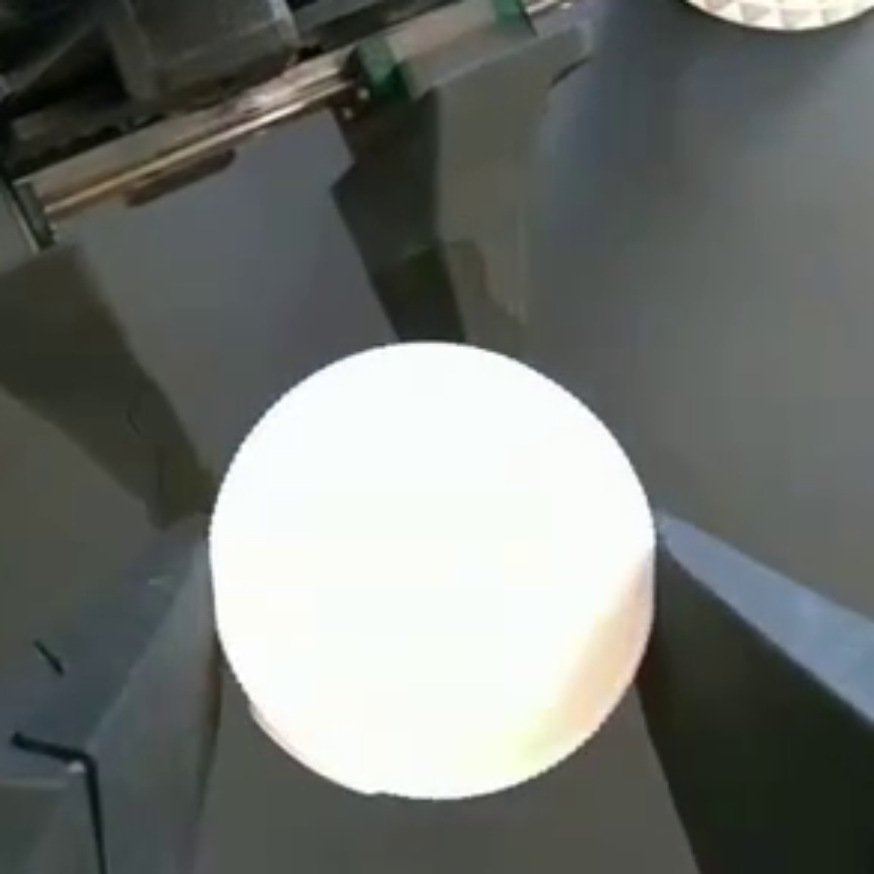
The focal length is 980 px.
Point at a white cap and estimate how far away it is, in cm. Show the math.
Location: (431, 532)
Opposite edges: (431, 344), (431, 797)
Size in pixels = 797 - 344 = 453 px
Real size ≈ 4.5 cm
Distance from the camera = focal length · real size / size in pixels = 980 · 4.5 / 453 = 9.7 cm
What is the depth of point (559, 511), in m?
0.097
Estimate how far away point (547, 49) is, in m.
0.140
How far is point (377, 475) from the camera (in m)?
0.098
